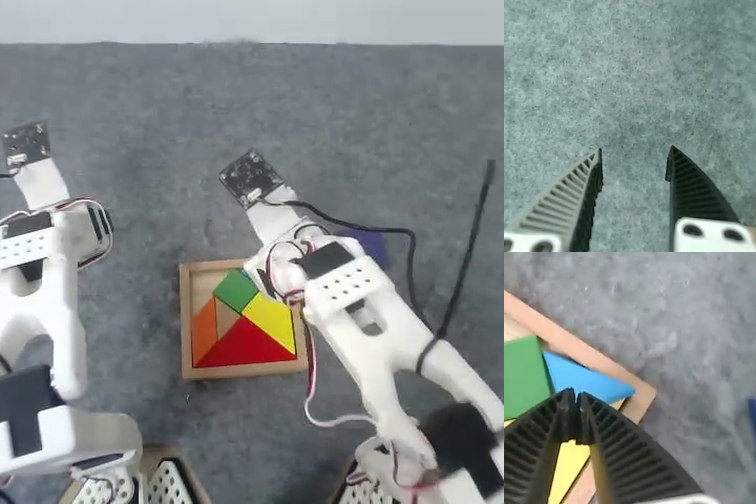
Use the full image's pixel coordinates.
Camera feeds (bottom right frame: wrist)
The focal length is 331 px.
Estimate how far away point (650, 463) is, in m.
0.092
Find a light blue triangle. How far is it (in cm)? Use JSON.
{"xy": [590, 379], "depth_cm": 16.0}
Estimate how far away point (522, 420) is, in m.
0.105
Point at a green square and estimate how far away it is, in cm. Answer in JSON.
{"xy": [506, 379], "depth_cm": 15.7}
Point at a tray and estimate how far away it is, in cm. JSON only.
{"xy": [546, 326], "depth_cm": 16.4}
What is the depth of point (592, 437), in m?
0.107
